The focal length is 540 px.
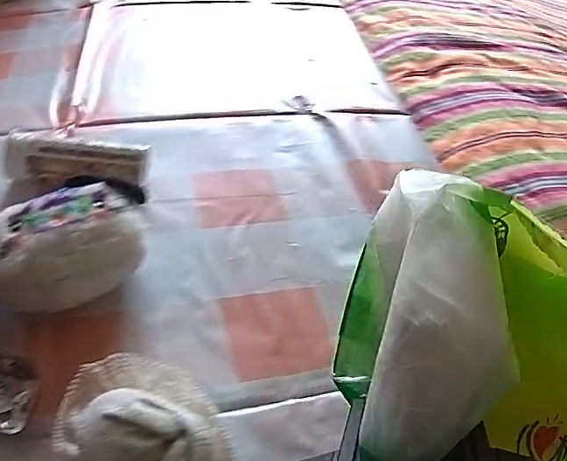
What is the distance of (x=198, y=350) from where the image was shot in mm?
275

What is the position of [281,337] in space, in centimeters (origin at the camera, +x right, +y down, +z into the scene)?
(-0.2, 5.7, 28.7)

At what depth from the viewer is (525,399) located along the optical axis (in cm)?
10.4

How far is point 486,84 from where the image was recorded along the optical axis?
533 millimetres

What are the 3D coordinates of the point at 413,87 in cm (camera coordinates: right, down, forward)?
(13.0, -15.1, 53.7)

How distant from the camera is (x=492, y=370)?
0.086 metres

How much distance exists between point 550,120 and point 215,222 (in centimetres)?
37.7

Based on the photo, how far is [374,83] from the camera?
1.667 feet

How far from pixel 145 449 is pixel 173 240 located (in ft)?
0.509

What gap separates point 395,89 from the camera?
0.544m

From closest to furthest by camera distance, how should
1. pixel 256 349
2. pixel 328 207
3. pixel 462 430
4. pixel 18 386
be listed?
pixel 462 430, pixel 18 386, pixel 256 349, pixel 328 207

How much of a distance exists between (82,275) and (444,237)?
0.213 m

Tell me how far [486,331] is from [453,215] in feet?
0.077

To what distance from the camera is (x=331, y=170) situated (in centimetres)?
39.7

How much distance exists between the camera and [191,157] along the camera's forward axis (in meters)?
0.388

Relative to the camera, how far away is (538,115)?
0.510 m

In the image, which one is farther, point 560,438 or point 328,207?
point 328,207

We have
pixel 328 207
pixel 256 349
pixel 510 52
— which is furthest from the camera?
pixel 510 52

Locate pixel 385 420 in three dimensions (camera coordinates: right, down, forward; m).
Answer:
(0.017, 0.033, 0.089)

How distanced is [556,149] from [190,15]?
41.5cm

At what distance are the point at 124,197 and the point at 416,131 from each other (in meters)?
0.271

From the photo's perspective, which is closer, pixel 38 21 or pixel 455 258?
pixel 455 258

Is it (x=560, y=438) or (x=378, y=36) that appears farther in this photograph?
(x=378, y=36)
